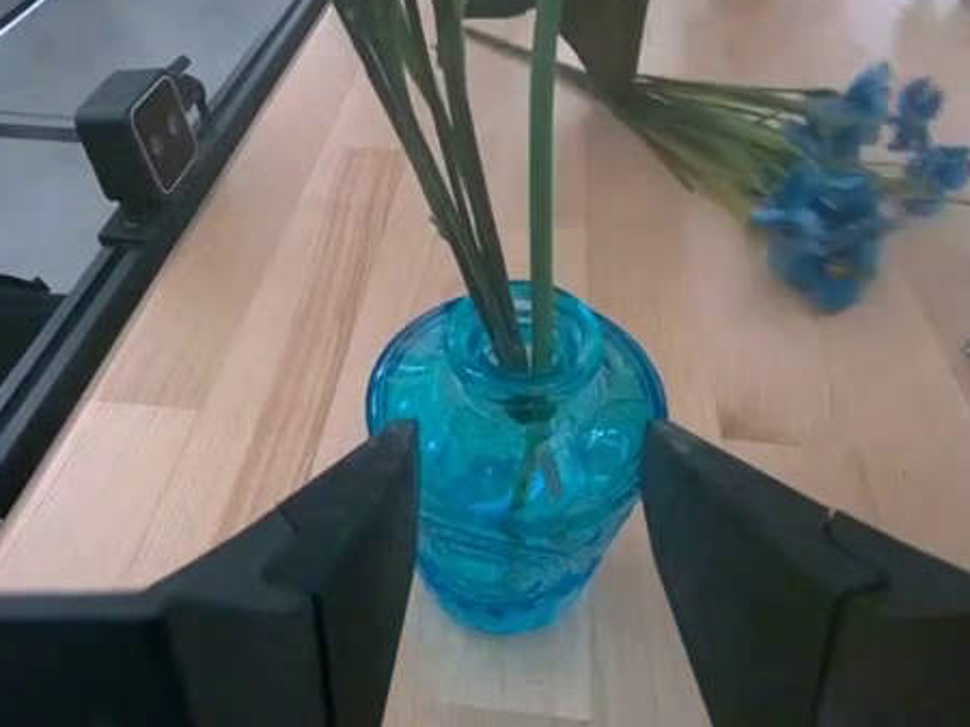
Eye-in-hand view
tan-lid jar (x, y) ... No tan-lid jar visible.
